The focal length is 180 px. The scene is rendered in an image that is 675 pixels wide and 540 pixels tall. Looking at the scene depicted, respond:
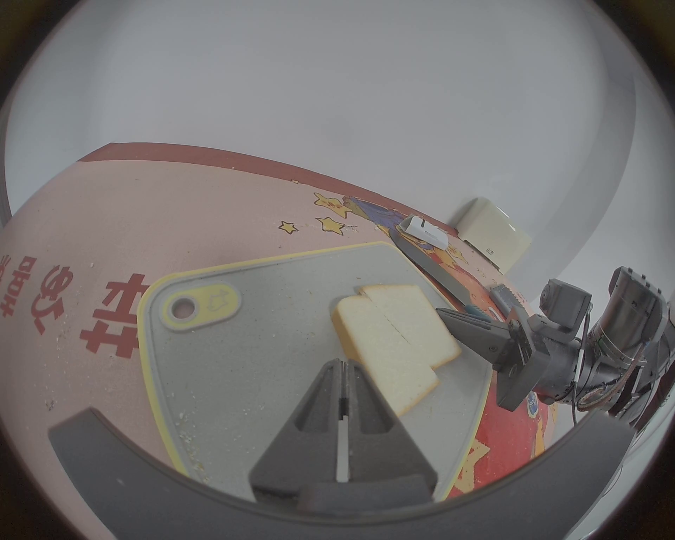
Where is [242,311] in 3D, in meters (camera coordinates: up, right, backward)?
(-0.024, -0.057, -0.097)

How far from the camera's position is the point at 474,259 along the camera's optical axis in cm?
42.8

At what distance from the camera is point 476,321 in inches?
5.46

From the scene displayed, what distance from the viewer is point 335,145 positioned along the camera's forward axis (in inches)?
13.57

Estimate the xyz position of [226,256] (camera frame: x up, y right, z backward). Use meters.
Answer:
(0.011, -0.084, -0.123)

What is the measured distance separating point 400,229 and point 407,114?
0.277m

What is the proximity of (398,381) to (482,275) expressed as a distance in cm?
41.9

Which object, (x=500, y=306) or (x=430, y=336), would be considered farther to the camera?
(x=500, y=306)

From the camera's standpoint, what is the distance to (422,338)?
0.411 feet

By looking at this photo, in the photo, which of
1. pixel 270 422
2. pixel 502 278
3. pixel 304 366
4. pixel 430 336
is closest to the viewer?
pixel 270 422

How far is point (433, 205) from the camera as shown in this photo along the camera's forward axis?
52.2cm

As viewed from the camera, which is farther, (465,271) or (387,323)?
(465,271)

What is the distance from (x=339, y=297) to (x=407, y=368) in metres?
0.068

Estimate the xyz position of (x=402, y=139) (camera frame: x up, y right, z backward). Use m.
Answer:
(0.309, 0.147, -0.359)

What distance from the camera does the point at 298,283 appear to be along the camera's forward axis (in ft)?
0.430

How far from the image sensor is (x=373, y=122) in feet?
1.056

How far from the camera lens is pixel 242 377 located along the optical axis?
7.4 cm

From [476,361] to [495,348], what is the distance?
3.8cm

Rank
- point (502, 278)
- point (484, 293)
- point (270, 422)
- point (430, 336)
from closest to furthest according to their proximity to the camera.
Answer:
point (270, 422) < point (430, 336) < point (484, 293) < point (502, 278)

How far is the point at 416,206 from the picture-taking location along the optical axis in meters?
0.514

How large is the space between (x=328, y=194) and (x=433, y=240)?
0.692 feet

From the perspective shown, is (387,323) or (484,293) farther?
(484,293)

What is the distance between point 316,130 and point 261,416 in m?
0.430
